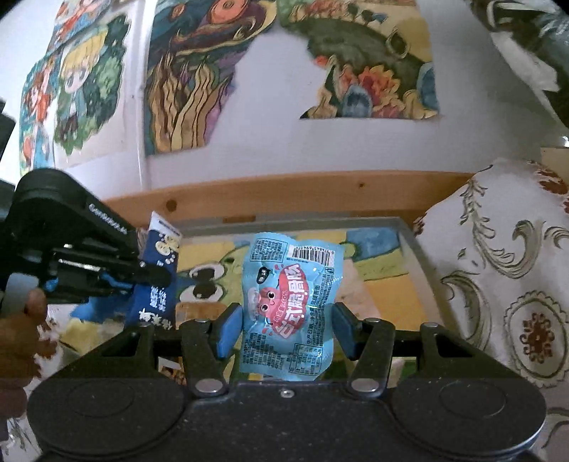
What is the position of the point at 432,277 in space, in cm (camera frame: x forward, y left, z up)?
(21.5, -13.1, -2.9)

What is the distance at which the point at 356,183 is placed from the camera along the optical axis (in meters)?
0.347

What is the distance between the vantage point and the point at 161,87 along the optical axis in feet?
1.270

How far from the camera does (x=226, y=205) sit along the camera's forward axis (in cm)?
37.7

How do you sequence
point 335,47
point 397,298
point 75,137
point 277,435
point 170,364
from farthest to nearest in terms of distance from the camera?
point 75,137 > point 335,47 > point 397,298 > point 170,364 > point 277,435

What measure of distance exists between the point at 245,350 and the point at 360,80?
423mm

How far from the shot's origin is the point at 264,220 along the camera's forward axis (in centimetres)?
37.6

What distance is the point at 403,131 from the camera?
14.92 inches

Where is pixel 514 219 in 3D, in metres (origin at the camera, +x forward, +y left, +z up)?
(0.185, -0.218, 0.025)

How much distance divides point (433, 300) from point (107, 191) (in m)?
0.584

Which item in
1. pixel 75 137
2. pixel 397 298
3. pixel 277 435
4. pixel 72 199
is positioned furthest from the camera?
pixel 75 137

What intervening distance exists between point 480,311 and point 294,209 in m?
0.267

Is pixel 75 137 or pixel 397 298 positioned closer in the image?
pixel 397 298

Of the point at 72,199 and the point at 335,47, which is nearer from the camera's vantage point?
the point at 72,199

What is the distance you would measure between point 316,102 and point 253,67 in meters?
0.124

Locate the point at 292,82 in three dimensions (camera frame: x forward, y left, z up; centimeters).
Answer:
(37.4, -0.8, 26.4)

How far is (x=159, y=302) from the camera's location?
0.604 feet

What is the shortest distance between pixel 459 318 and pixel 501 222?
0.355ft

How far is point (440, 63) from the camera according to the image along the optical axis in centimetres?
32.8

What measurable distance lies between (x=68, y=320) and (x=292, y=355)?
0.267m

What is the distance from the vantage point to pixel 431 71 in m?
0.337

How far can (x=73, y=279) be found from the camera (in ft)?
0.441

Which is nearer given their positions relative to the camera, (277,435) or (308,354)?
(277,435)
